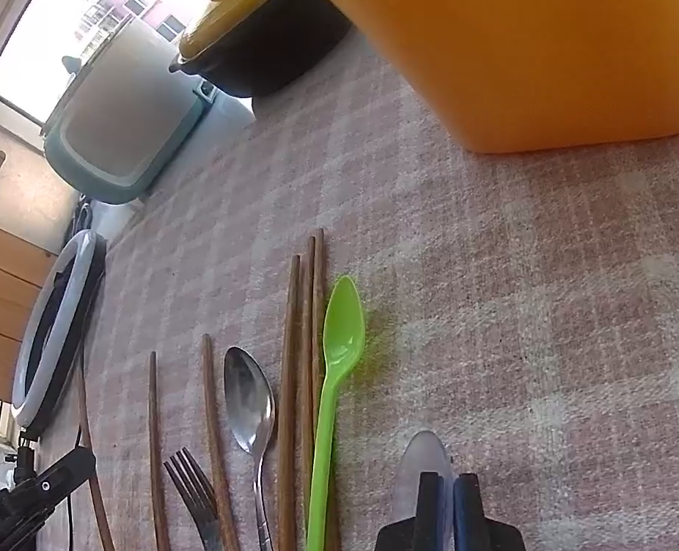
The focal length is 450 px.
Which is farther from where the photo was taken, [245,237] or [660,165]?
[245,237]

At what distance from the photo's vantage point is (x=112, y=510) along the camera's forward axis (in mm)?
264

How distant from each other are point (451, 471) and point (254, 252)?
0.174 metres

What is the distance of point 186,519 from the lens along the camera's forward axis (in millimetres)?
207

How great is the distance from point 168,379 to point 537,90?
25.4 centimetres

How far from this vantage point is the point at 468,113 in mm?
164

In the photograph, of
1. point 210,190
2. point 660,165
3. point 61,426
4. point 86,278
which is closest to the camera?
point 660,165

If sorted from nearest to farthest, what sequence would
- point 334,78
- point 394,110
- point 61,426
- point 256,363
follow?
point 256,363 → point 394,110 → point 334,78 → point 61,426

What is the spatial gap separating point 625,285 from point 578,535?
0.082 metres

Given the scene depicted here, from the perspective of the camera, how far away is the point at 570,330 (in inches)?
5.14

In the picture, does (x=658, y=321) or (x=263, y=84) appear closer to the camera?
(x=658, y=321)

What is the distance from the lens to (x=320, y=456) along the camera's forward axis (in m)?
0.158

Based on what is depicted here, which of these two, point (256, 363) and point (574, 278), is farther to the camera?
point (256, 363)

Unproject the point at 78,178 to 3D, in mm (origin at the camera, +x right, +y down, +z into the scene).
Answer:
(-269, -110, 400)

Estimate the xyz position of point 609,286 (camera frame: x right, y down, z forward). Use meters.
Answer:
(0.087, 0.001, 0.129)

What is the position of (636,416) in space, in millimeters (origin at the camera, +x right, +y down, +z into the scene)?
(85, 39, 105)

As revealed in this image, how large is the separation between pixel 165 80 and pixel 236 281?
0.998 feet

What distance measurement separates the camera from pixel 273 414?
190 millimetres

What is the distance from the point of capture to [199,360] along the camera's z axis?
0.830ft

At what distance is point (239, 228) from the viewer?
28.7 centimetres

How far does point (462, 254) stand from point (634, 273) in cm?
6.7

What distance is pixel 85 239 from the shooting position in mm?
481

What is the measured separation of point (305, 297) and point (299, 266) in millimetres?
26
